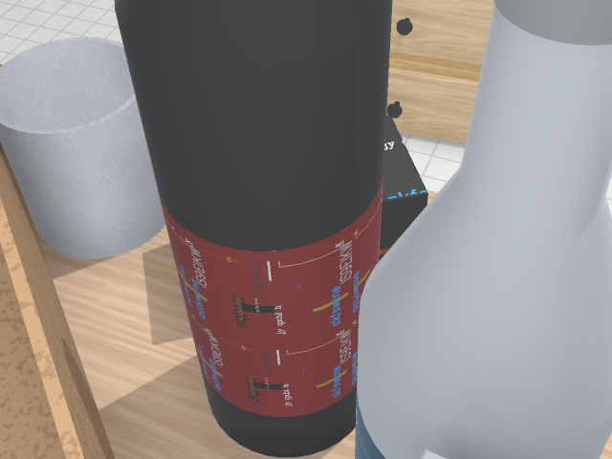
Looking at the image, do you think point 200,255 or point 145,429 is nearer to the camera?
point 200,255

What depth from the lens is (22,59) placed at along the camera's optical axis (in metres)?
0.461

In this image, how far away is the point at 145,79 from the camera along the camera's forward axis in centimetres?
24.1

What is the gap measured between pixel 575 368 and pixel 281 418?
0.201 metres

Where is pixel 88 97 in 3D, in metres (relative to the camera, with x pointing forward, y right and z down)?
(0.500, -0.138, -0.084)

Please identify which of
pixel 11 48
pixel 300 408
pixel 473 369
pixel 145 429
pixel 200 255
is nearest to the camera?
pixel 473 369

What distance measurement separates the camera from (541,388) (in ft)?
0.598

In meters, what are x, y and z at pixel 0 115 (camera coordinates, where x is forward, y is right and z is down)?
(0.450, -0.175, -0.065)

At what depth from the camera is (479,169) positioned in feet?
0.541

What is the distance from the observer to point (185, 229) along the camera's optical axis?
285 millimetres

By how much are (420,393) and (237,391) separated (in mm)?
173

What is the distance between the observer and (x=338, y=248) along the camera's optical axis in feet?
0.942

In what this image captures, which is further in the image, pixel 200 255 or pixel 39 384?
pixel 39 384

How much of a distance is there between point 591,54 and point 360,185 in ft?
0.470

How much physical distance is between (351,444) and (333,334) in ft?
0.313

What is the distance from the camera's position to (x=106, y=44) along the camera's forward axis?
468mm

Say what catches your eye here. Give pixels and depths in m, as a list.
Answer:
- mug (85, 165): 0.429 m

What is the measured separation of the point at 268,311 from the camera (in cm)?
30.1
